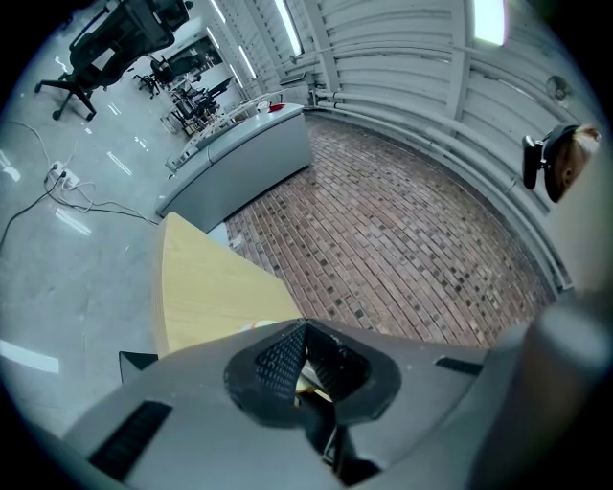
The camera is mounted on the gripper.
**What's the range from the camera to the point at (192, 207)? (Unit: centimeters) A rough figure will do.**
113

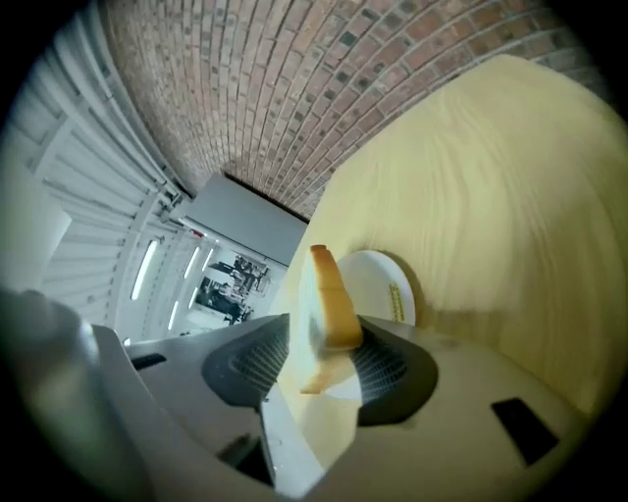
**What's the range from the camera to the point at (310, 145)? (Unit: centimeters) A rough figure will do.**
70

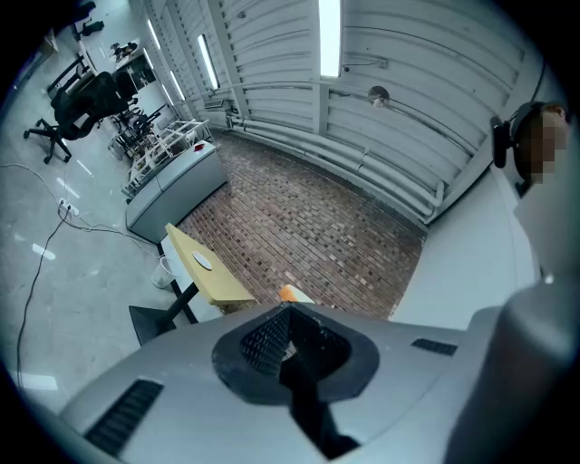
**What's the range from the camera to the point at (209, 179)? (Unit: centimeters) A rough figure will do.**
176

